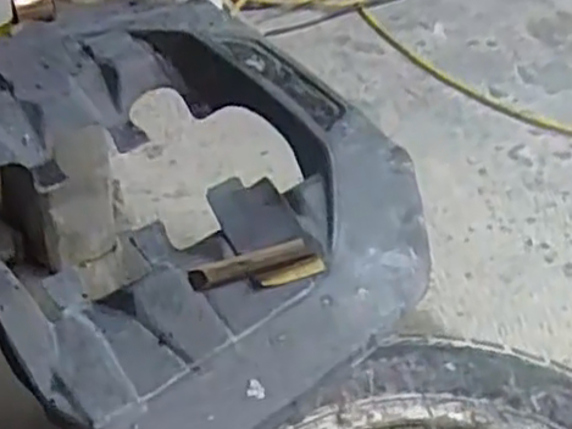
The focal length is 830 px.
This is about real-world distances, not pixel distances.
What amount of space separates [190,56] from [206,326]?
0.362 metres

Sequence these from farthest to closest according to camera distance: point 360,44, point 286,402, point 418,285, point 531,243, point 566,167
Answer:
point 360,44 > point 566,167 > point 531,243 > point 418,285 > point 286,402

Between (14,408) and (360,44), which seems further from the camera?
(360,44)

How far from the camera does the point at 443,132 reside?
142.7cm

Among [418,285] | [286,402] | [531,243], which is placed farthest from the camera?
[531,243]

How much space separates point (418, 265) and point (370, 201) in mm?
76

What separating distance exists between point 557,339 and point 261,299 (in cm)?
53.9

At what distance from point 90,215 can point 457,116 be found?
682 mm

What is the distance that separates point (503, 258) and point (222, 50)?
0.529 metres

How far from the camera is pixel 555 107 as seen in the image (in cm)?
153.2

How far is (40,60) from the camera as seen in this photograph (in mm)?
916

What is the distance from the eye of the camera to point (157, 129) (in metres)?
1.324

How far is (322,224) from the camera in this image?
80.4cm

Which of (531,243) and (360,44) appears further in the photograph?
(360,44)

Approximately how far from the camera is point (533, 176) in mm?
1362

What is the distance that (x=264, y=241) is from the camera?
0.800 m

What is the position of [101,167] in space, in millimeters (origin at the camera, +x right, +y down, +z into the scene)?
(-237, -60, 1058)

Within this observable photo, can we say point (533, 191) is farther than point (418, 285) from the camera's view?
Yes

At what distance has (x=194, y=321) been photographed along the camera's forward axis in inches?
27.36

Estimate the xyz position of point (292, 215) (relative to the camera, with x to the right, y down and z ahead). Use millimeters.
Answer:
(5, 2, 797)

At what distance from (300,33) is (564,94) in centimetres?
48.3

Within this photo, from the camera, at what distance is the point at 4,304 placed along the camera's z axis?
64.9 cm

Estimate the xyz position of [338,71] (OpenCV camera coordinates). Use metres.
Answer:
(0.089, -0.251, 1.544)
